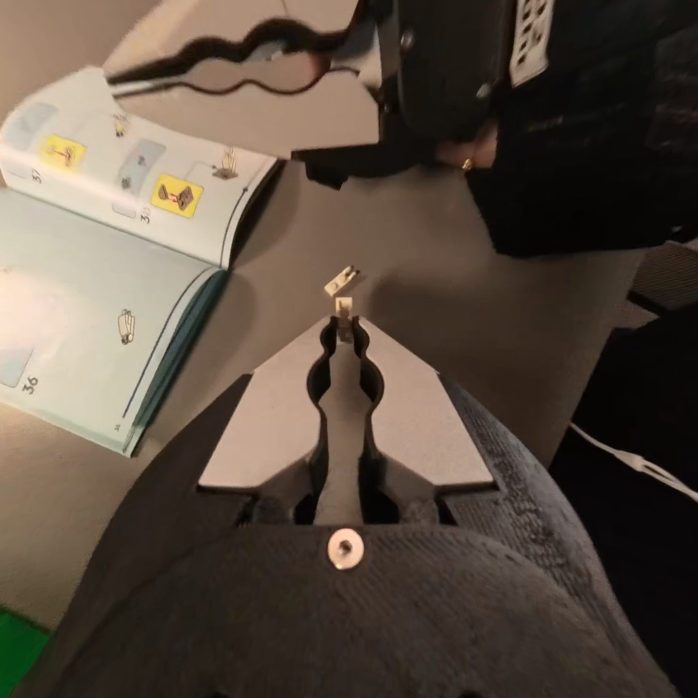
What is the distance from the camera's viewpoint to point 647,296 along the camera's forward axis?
1.092 feet

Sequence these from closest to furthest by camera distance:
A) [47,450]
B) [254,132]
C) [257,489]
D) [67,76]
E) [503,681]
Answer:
1. [503,681]
2. [257,489]
3. [254,132]
4. [47,450]
5. [67,76]

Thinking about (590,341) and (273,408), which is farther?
(590,341)

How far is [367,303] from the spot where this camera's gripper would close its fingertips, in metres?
0.045

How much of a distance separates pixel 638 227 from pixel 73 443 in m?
0.379

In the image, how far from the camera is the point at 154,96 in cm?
10.6

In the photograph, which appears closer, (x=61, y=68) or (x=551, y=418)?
(x=551, y=418)

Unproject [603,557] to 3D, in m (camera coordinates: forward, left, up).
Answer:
(0.152, -0.132, -0.108)

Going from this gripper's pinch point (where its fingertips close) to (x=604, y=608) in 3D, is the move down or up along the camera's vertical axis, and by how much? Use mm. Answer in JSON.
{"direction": "down", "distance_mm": 57}

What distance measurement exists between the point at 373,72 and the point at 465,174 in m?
0.112

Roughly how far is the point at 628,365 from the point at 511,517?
19.5cm

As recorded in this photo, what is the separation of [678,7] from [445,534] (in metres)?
0.127

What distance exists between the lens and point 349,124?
12.7cm

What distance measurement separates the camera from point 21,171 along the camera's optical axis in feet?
0.646

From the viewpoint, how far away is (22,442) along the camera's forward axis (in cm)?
17.1

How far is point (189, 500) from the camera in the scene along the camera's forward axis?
6.1 centimetres

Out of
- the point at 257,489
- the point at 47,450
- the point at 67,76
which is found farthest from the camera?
the point at 67,76

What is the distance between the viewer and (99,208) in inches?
7.73

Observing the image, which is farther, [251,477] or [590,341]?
[590,341]

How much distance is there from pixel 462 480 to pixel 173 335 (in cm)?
16.6

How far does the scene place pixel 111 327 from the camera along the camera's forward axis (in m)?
0.166

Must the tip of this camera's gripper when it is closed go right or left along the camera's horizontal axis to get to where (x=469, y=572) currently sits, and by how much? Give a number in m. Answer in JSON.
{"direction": "right", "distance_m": 0.019}

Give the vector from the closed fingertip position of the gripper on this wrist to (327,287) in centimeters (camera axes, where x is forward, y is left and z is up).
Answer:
(3.9, 1.4, 2.5)

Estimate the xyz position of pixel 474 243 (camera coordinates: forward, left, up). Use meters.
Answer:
(0.203, -0.087, 0.073)

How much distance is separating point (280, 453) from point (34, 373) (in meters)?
0.185

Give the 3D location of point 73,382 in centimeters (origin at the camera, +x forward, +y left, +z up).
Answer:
(16.3, 15.4, -1.9)

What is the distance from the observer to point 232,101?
11.1 centimetres
